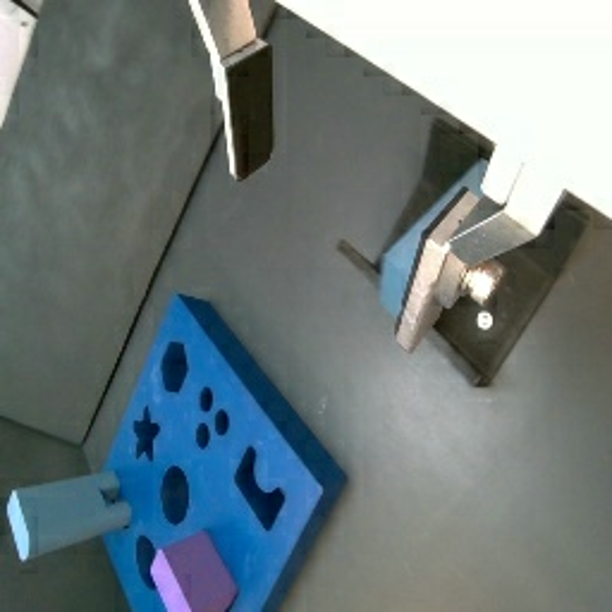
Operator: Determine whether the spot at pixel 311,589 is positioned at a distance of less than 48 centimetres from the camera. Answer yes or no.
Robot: yes
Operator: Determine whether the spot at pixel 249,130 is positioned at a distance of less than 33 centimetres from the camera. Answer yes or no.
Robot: yes
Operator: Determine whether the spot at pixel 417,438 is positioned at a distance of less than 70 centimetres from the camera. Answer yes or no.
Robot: yes
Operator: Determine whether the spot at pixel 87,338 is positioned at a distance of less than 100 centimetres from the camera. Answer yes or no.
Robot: yes
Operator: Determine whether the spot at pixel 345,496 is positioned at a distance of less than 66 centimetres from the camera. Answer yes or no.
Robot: yes
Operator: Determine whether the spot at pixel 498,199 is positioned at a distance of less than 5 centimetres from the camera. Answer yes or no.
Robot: no
